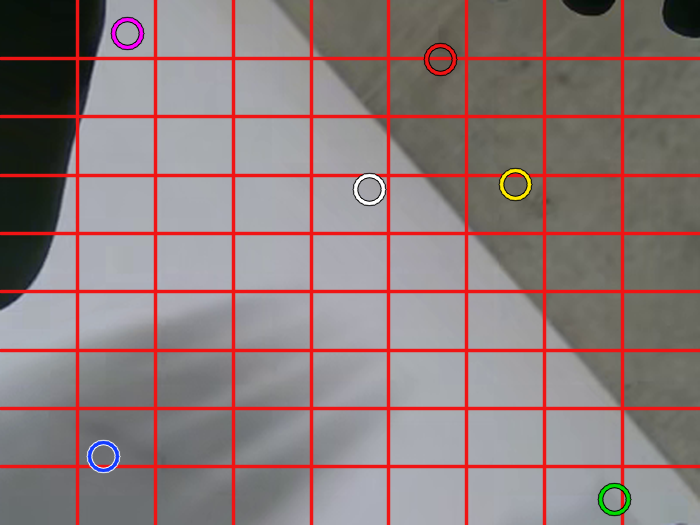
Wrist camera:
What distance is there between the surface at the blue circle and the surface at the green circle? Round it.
39 centimeters.
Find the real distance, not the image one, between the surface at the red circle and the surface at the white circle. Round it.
21 centimeters.
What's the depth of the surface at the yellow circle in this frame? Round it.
67 centimeters.
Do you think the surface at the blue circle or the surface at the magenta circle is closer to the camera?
The surface at the blue circle.
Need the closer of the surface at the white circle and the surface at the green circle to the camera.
The surface at the green circle.
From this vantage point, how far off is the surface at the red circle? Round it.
69 centimeters.
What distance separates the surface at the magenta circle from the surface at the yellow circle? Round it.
39 centimeters.
